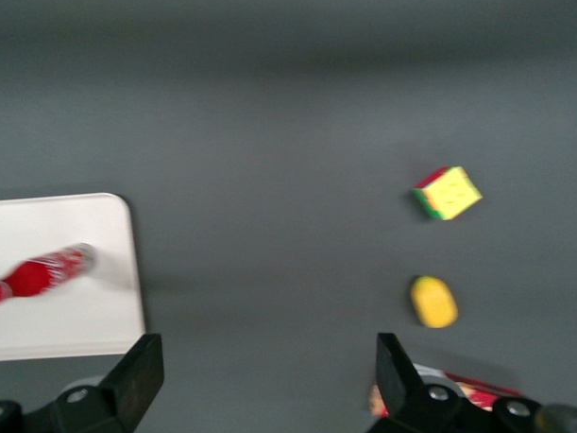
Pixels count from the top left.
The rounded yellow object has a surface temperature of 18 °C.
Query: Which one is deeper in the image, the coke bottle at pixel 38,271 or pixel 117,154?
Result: pixel 117,154
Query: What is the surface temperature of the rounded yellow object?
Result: Its surface temperature is 18 °C.
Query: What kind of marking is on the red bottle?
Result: It has white markings that look like lettering on its red surface.
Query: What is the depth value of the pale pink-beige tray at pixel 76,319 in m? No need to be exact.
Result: 0.61 m
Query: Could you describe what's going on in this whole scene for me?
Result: A dark grey surface is seen from above, with a pale tray holding a red bottle on the left and a colourful cube and a rounded yellow object on the right. Two black gripper fingers reach in along the bottom edge, and a mostly red, partly hidden item sits behind the right one.
